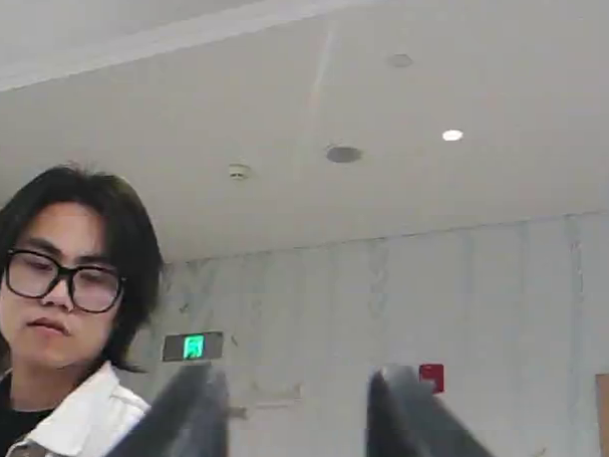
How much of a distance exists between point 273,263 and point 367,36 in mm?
2356

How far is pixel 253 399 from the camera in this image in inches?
198.29

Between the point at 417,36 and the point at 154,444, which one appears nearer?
the point at 154,444

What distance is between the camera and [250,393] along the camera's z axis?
16.590 ft

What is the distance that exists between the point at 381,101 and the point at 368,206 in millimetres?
1019

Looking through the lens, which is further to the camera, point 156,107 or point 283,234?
point 283,234

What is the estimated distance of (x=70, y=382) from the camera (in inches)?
42.81

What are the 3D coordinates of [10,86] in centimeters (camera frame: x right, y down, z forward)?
(-124.5, -60.0, 385.2)

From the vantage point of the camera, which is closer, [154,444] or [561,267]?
[154,444]

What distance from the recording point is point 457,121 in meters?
3.658

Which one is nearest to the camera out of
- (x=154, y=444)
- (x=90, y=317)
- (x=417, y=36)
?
(x=154, y=444)

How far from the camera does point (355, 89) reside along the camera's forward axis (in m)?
3.529

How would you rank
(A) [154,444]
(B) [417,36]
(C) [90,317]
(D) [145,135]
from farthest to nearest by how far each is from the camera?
1. (D) [145,135]
2. (B) [417,36]
3. (C) [90,317]
4. (A) [154,444]

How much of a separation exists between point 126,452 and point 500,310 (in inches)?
174.45

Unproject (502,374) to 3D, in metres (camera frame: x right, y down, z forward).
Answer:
(0.921, 0.677, 4.285)

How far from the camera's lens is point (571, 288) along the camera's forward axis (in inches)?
167.19

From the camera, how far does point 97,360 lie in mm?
1101

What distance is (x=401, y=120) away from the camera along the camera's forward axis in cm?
369.6

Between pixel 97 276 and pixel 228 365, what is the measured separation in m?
4.254

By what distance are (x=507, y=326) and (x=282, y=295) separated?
138.4 centimetres

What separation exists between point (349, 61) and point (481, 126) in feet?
2.160

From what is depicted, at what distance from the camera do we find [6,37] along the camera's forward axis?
12.674 ft

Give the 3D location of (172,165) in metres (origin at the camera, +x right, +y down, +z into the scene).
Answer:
(-0.636, -0.304, 4.361)
